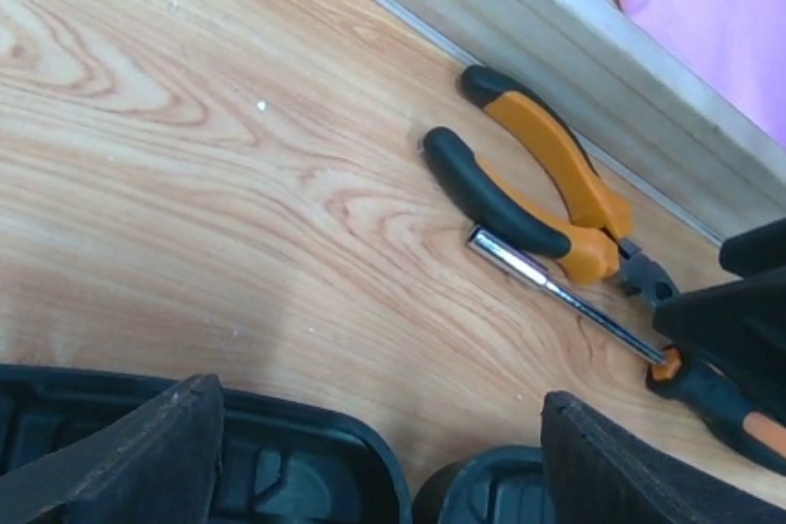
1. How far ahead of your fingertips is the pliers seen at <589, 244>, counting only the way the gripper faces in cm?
11.9 cm in the pointing direction.
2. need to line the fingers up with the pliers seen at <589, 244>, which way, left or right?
Pretty sure it's right.
